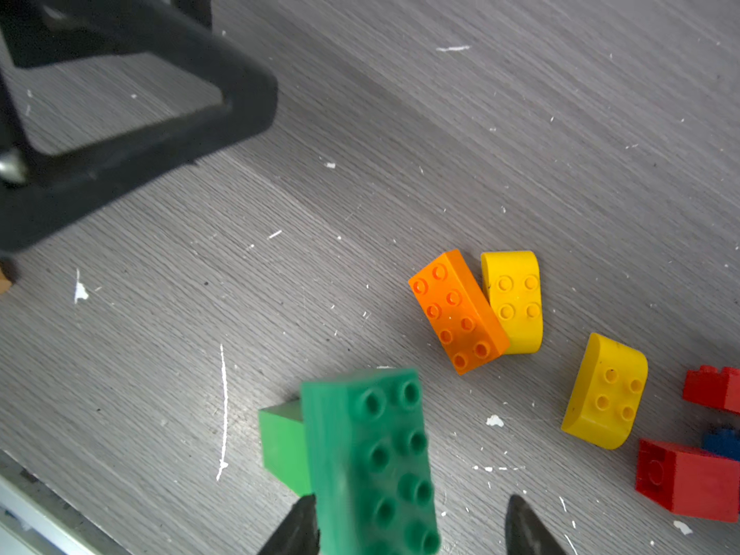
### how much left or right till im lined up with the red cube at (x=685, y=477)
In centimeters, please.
Right by 14.9cm.

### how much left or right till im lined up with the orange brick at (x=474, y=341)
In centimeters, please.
Right by 3.2cm.

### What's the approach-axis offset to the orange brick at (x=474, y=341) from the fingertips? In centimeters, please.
About 11.1cm.

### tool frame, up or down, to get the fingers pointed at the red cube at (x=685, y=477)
Down.

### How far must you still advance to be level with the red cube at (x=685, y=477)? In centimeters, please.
About 7.4cm.

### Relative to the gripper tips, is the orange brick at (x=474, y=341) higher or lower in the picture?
Higher.

